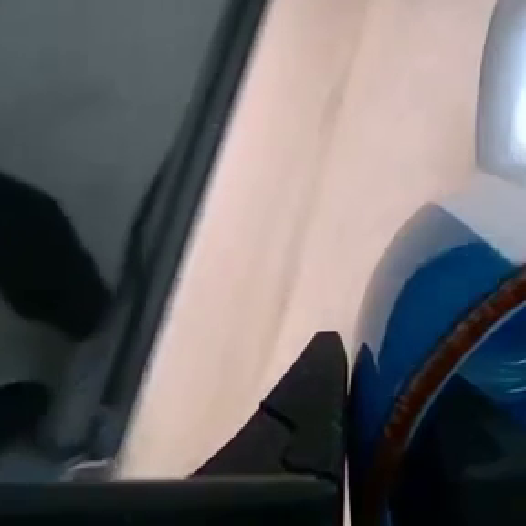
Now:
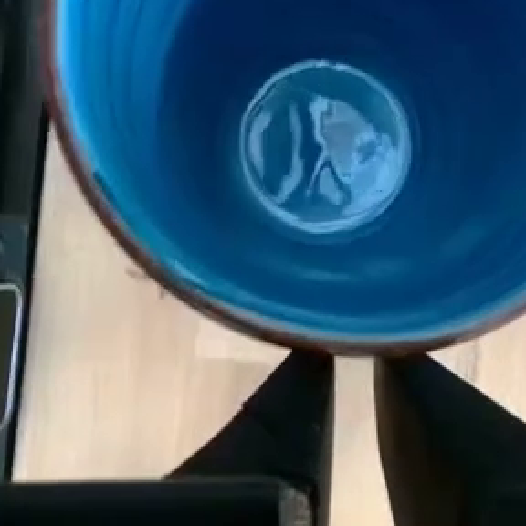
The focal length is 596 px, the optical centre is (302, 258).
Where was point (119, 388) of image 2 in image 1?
out of view
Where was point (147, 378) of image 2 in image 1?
out of view
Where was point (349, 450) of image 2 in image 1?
out of view
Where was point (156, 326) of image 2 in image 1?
hidden
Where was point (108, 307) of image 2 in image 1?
hidden
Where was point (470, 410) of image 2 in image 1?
on the gripper
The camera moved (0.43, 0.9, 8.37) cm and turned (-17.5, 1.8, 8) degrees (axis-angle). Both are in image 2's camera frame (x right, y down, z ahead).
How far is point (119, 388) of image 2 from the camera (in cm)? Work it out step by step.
Match in image 1: out of view, so can't triangulate
Depth ≈ 18.2 cm
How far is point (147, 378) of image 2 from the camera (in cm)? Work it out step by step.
Match in image 1: out of view, so can't triangulate
Depth ≈ 18.2 cm
